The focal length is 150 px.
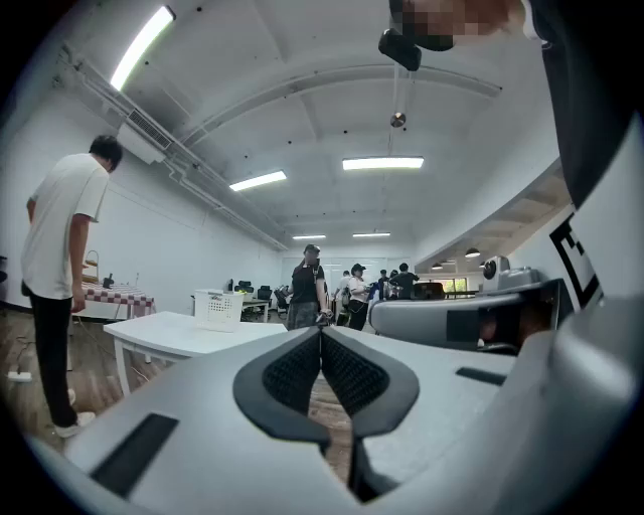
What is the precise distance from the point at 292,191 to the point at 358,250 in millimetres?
3274

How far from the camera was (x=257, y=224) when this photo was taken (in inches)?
193.79

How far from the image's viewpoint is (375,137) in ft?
7.46

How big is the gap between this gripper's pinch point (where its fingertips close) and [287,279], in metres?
6.29

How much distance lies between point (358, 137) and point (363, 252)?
13.384 feet

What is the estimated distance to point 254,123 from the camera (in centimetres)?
201.0

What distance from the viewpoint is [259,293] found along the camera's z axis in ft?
15.83

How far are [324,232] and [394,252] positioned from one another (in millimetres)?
2885

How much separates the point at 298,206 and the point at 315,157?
2134mm

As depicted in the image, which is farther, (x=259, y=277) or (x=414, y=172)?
(x=259, y=277)

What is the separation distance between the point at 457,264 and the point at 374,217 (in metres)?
4.52

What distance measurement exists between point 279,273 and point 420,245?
5.63 m

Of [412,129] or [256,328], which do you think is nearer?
[256,328]

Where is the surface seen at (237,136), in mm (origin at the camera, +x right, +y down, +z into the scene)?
(-1550, -2224, 2221)

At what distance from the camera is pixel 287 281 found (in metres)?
6.15

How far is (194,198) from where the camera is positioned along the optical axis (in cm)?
283.2

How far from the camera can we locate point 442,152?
2.24 metres

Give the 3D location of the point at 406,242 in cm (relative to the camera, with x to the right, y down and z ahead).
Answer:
(329.5, -43.6, 539.3)

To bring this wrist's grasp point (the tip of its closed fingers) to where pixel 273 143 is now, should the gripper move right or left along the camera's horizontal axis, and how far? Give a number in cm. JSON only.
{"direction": "left", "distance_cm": 92.0}

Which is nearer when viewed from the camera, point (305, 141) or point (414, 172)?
point (305, 141)

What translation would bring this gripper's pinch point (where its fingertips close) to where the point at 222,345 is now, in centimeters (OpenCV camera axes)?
(-43.0, 34.3, 42.2)

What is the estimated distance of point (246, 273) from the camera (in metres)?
4.68

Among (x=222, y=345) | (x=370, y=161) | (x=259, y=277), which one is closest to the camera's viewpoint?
(x=222, y=345)

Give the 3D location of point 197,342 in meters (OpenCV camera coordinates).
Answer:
(-0.521, 0.377, 0.487)

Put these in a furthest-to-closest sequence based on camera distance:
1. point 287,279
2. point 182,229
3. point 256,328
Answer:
point 287,279 > point 182,229 > point 256,328

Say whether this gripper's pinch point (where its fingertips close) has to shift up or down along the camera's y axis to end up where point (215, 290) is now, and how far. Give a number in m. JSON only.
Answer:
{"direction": "down", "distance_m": 0.217}

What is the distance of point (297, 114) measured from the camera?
1915 millimetres
